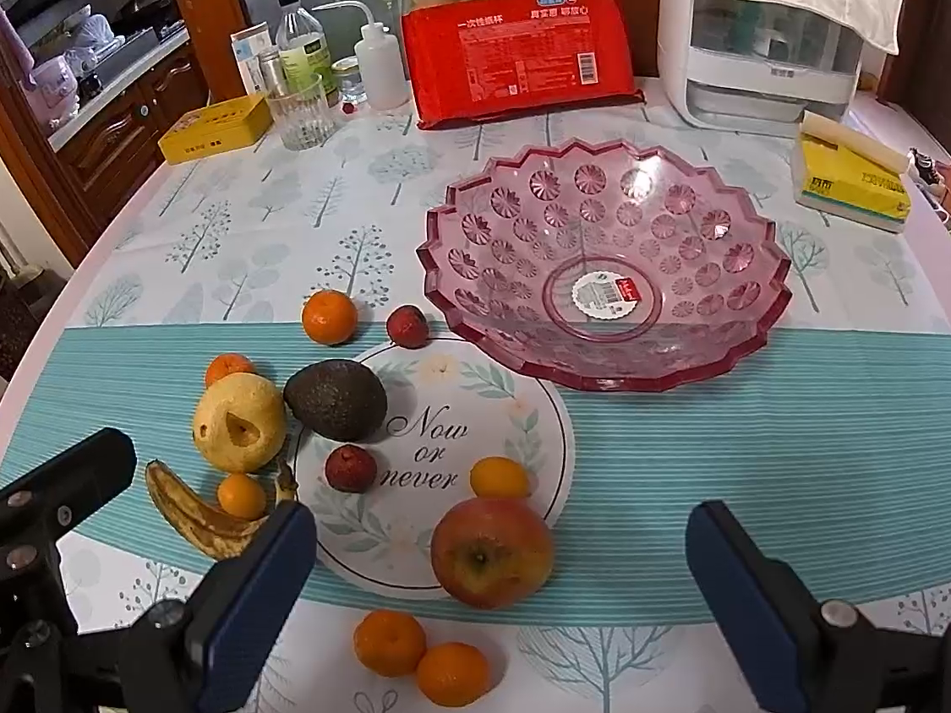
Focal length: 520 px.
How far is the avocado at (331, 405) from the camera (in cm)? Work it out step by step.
Real size ≈ 5.5 cm
Edges: (318, 433), (355, 361)
Apparent size = √((355 − 318)² + (433 − 361)²) = 81 px
Distance from the camera = focal length × real size / apparent size = 520 × 5.5 / 81 = 35.3 cm
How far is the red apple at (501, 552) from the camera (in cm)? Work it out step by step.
Real size ≈ 6.5 cm
Edges: (430, 552), (553, 552)
Apparent size = 553 − 430 = 123 px
Distance from the camera = focal length × real size / apparent size = 520 × 6.5 / 123 = 27.5 cm
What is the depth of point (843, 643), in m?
0.063
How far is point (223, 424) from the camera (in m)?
0.309
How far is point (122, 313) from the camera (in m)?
0.469
